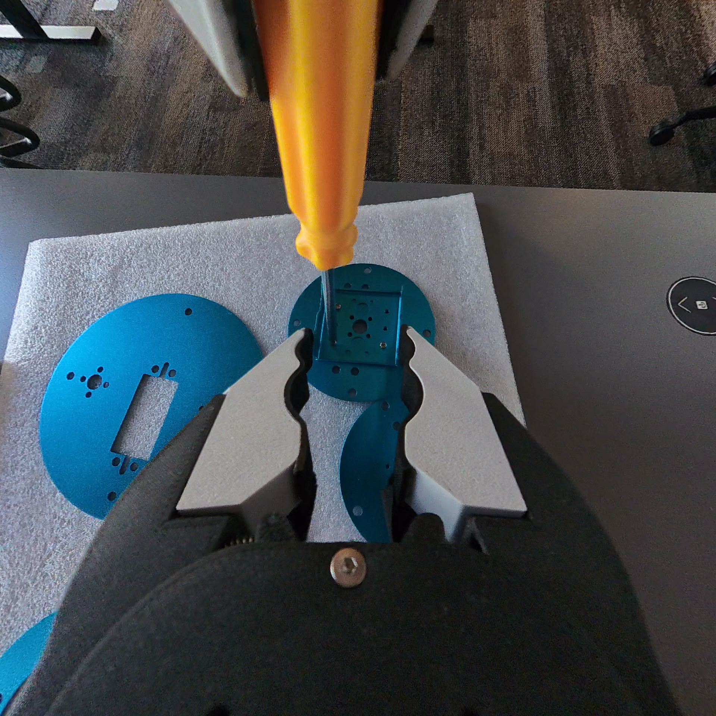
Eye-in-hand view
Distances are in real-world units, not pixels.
* **Euclidean distance point column 133, row 135 to point column 278, row 323:** 1.522 m
* **Euclidean distance point column 45, row 454 to point column 561, row 138:** 1.536 m
* **Euclidean distance point column 11, row 588 to point column 636, row 209:** 0.388 m
